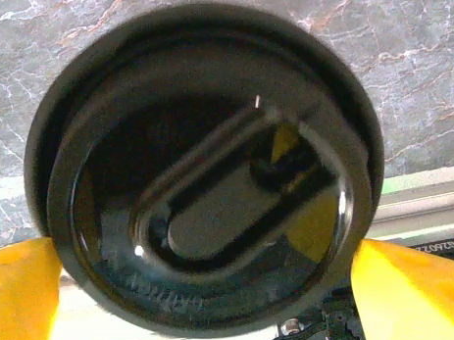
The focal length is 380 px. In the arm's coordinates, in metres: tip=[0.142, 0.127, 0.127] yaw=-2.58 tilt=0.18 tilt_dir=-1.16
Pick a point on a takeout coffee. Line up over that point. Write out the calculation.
Takeout coffee: pixel (204, 176)
Where the gripper would land: (209, 258)
Offset right in the picture ≈ -0.002 m
Offset up in the picture ≈ 0.024 m
Picture right, in the arm's axes = (cos(yaw), sin(yaw)) = (cos(-2.58), sin(-2.58)) = (-0.846, -0.533)
Picture up, in the arm's axes = (-sin(yaw), cos(yaw)) = (0.533, -0.846)
Move = offset right × picture right + offset up × picture up = -0.002 × (-0.846, -0.533) + 0.024 × (0.533, -0.846) = (0.014, -0.019) m
New position = tip + move = (0.142, 0.127) + (0.014, -0.019) = (0.156, 0.108) m
Distance to move = √(0.014² + (-0.019)²) = 0.024 m
Lined up before moving (within 0.02 m)? 0.024 ≥ 0.02, so no
